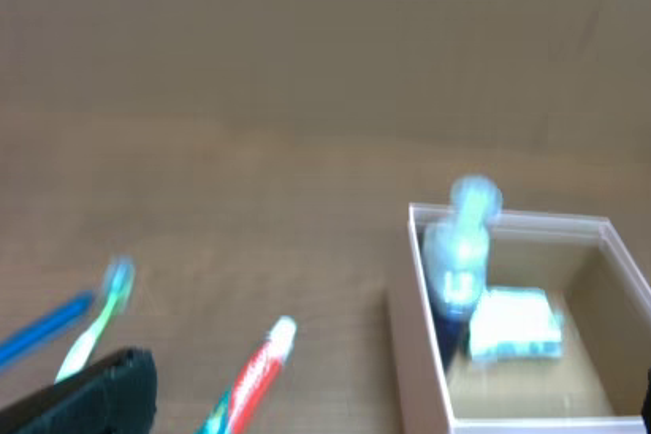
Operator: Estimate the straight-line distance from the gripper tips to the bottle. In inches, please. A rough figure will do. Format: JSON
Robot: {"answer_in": 11}
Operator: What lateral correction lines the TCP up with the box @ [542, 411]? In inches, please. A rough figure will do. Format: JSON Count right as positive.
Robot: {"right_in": 5}
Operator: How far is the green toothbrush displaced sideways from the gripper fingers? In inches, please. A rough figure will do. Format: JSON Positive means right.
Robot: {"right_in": -9}
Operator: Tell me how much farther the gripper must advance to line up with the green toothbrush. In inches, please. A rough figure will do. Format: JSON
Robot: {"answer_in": 12}
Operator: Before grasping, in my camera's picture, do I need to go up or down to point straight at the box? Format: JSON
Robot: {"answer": "down"}
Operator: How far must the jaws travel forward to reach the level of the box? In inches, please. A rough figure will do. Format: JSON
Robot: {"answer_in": 9}
